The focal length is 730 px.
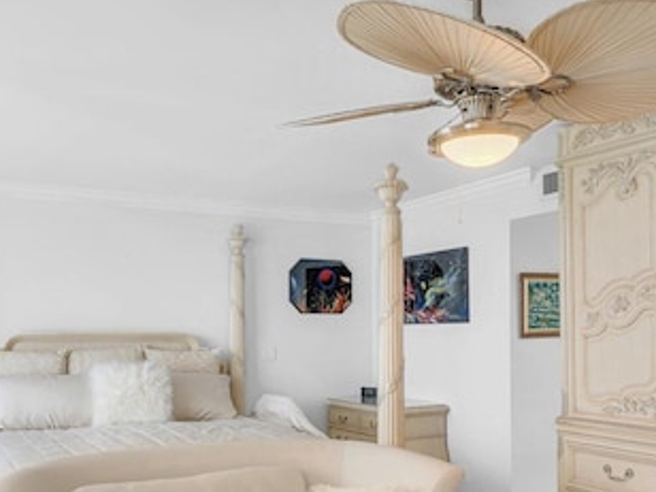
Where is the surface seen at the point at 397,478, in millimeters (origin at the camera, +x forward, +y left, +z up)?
(2905, -285, -961)

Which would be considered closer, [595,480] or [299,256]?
[595,480]

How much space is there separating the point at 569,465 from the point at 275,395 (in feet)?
8.57

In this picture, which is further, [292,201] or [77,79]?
[292,201]

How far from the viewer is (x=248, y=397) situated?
5.52m

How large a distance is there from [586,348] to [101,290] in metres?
3.27

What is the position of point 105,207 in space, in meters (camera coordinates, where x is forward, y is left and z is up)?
(5.20, 1.58, 0.25)

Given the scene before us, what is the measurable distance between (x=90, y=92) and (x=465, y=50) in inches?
80.0

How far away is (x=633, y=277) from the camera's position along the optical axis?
3.30 metres

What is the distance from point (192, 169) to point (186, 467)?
2156 mm

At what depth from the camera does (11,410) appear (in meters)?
4.14

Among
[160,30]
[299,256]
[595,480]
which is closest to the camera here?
[160,30]

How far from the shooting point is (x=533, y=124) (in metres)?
2.15

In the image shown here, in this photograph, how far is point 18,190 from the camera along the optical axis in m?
4.91

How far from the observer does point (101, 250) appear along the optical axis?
515 centimetres

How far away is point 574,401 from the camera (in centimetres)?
353

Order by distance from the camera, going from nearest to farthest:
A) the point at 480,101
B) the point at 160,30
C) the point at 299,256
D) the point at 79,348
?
the point at 480,101, the point at 160,30, the point at 79,348, the point at 299,256

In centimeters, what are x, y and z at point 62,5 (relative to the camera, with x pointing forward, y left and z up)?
(244, 85, 76)

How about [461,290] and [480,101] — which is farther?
[461,290]

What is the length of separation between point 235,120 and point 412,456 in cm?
182

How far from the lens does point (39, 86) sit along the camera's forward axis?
315cm

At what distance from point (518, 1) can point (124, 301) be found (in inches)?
142

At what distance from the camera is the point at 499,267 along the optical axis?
194 inches
